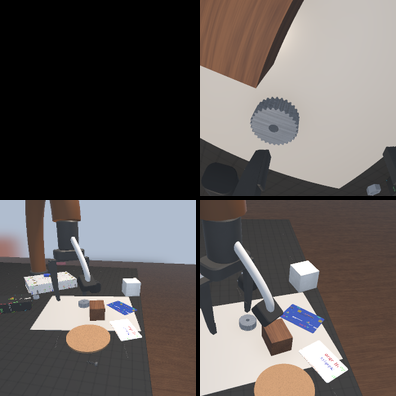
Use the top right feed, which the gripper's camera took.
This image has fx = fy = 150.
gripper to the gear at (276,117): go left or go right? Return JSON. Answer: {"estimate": "left"}
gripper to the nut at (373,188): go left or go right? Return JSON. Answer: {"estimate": "right"}
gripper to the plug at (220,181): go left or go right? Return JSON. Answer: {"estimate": "left"}
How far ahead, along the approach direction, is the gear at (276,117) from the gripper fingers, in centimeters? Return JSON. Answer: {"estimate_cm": 2.0}
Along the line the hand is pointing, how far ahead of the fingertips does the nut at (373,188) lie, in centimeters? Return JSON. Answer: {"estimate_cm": 2.5}
